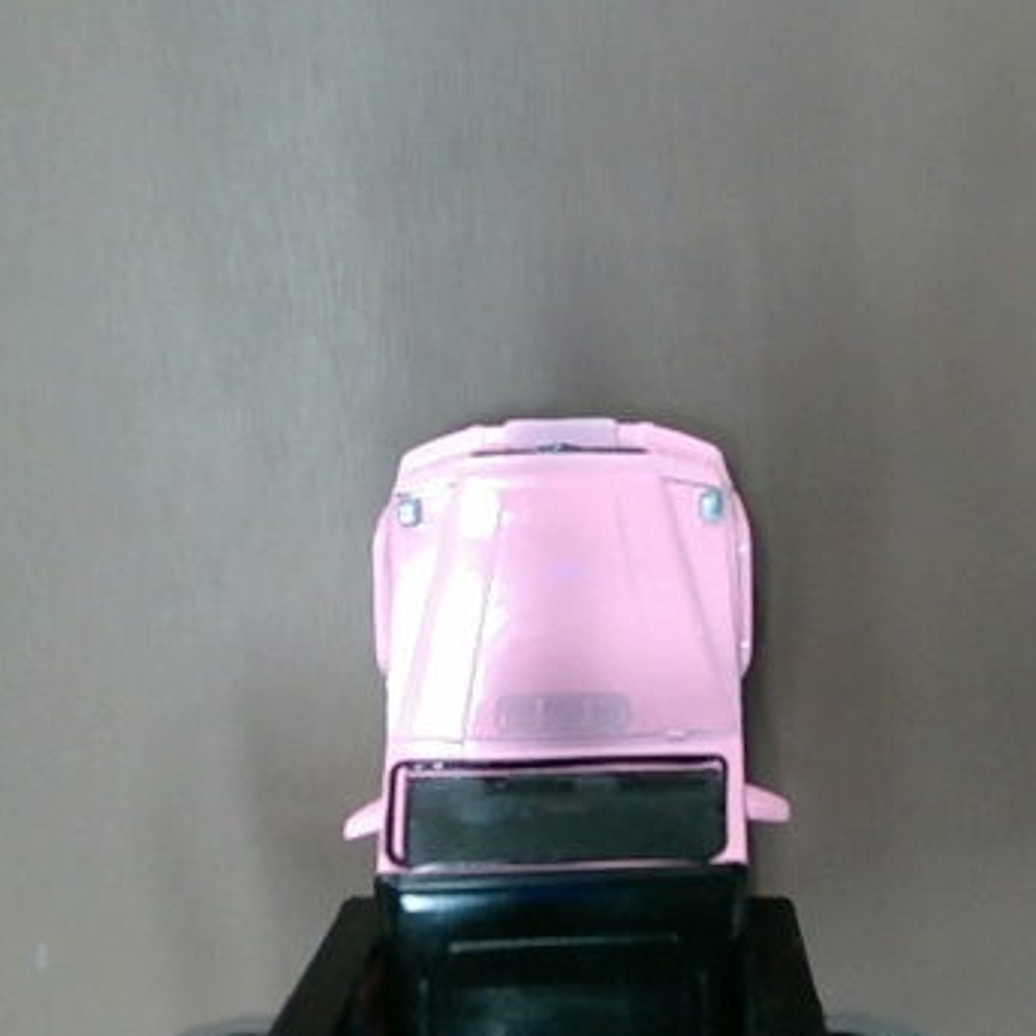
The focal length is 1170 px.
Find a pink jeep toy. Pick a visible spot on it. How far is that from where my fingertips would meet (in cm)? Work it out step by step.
Where the fingertips would meet: pixel (565, 957), depth ≈ 16.4 cm
Pink jeep toy: pixel (558, 555), depth ≈ 15.0 cm
Ahead = object depth - fingertip depth = 15.0 - 16.4 = -1.4 cm
Right of the fingertips ≈ 0.0 cm
Down from the fingertips ≈ -5.7 cm
Straight-line distance = √(ahead² + right² + down²) = √((-1.4)² + 0.0² + (-5.7)²) = 5.9 cm
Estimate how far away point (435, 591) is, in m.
0.15
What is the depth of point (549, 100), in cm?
17.2
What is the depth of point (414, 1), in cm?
17.0
